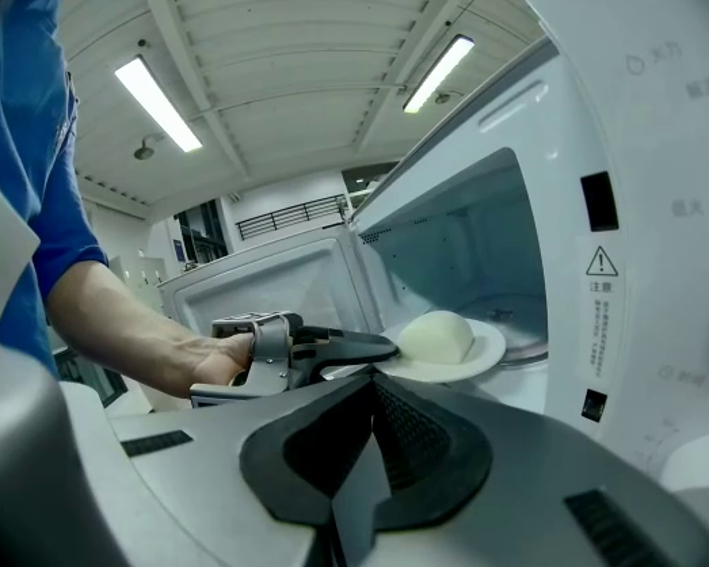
Of point (549, 391) and point (433, 121), which sits deeper in the scene? Tell me briefly.
=> Checking point (549, 391) against point (433, 121), the farther from the camera turns out to be point (433, 121).
Given point (335, 106) and point (351, 124), return the one closer to the camera. Tell me briefly.
=> Between point (335, 106) and point (351, 124), the one that comes first in depth is point (335, 106).
Say which is more distant from the camera: point (210, 301) or point (445, 107). Tell me briefly.
=> Out of point (210, 301) and point (445, 107), the one further from the camera is point (445, 107).
What is the distance between point (351, 124) and point (431, 117), measured point to point? Tell me briefly.
=> From point (351, 124) to point (431, 117) it is 120 cm.
Depth to point (431, 117), please. Tell me briefly.
=> Measured from the camera, point (431, 117) is 234 cm away.
